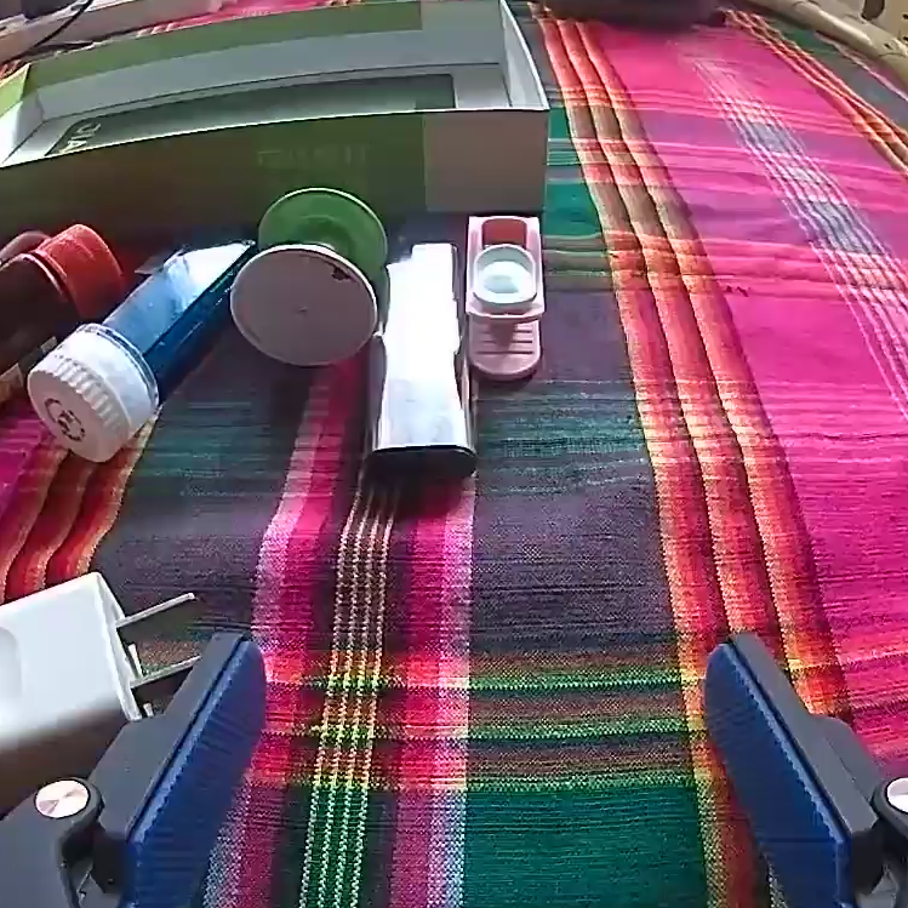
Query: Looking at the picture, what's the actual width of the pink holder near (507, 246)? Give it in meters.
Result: Approximately 0.017 meters.
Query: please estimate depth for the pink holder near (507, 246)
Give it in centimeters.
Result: It's 17.2 centimeters away.
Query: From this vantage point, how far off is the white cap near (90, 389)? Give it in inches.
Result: Around 5.5 inches.
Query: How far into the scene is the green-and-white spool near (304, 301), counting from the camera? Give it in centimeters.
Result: About 16.3 centimeters from the camera.
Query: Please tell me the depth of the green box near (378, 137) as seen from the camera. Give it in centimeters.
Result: About 20.3 centimeters.
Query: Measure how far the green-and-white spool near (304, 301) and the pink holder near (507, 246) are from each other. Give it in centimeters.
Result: Close to 4.9 centimeters.
